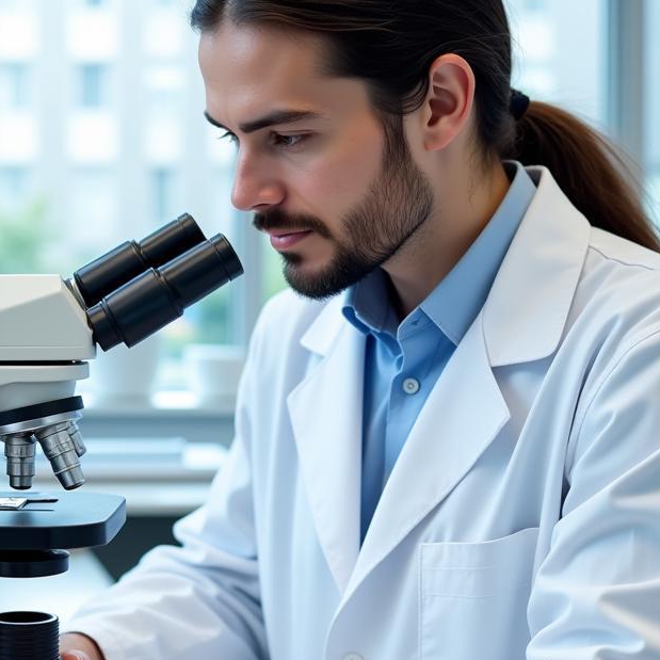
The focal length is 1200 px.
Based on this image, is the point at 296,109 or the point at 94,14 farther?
the point at 94,14

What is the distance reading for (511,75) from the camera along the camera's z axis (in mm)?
1371

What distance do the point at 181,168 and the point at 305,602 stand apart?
2.22 m

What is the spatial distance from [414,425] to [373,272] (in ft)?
0.71

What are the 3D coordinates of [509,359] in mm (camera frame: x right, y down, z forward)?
(174, 29, 1174)

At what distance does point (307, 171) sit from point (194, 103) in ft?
7.23

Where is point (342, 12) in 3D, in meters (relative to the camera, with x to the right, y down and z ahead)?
(0.01, -0.31, 1.18)

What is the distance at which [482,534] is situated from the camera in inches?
44.2

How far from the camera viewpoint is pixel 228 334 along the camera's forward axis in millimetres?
3416

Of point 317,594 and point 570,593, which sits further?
point 317,594

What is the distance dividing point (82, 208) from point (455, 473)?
7.60ft

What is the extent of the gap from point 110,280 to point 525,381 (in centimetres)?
42

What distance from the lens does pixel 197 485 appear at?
2466 millimetres

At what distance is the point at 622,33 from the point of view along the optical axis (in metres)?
3.51

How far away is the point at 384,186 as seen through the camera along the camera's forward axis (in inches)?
48.3

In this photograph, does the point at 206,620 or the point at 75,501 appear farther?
the point at 206,620

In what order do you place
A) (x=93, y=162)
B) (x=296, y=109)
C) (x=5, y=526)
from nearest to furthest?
(x=5, y=526) → (x=296, y=109) → (x=93, y=162)

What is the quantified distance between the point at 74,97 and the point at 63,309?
2.47 m

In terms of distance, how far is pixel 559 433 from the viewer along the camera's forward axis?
1.10 meters

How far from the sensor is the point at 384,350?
1.38m

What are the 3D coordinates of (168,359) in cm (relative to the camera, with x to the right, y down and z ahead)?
(-46, 8, 338)

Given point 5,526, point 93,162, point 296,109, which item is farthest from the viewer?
point 93,162

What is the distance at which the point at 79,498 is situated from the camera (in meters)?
1.08
